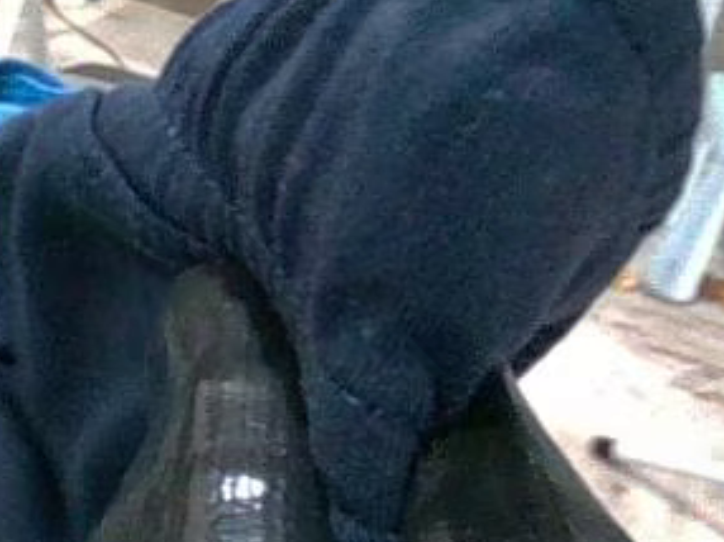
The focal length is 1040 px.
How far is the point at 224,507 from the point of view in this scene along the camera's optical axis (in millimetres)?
60

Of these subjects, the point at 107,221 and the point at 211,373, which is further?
the point at 107,221

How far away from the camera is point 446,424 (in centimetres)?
6.8

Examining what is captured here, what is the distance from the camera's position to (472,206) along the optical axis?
0.065 meters

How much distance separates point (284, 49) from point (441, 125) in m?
0.022

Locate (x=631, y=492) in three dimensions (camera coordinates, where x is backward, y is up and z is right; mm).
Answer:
(-1246, -259, 312)

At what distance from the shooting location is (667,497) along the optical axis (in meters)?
1.252

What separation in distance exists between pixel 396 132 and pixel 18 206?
6.7 centimetres

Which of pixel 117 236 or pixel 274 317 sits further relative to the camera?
pixel 117 236

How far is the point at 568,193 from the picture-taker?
6.8cm

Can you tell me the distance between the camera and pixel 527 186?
0.217 feet

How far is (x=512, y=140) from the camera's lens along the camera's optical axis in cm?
6.5

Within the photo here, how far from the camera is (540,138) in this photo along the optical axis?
66 millimetres

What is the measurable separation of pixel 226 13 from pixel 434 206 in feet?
0.128

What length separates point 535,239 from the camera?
0.220 feet

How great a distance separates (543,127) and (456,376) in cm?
1.7

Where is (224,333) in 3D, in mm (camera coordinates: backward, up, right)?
(-76, -5, -10)

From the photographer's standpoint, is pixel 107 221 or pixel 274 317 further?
pixel 107 221

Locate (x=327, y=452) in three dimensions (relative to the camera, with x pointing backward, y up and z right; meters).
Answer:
(-0.066, -0.011, -0.002)

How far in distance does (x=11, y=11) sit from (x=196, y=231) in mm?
918
